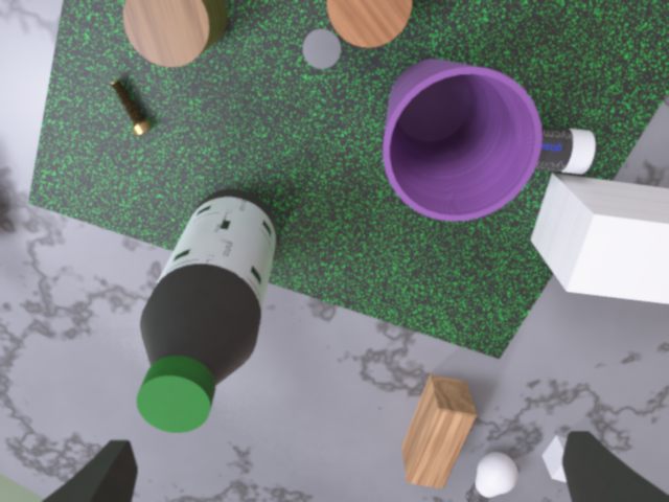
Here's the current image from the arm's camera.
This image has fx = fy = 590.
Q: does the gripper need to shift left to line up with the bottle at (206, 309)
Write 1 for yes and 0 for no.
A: 1
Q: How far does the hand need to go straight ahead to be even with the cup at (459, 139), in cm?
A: 25.0
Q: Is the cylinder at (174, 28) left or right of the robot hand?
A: left
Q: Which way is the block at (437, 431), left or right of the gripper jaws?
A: right
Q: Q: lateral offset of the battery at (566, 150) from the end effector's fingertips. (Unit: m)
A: right by 0.132
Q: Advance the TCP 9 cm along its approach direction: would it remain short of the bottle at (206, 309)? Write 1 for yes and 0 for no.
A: 1
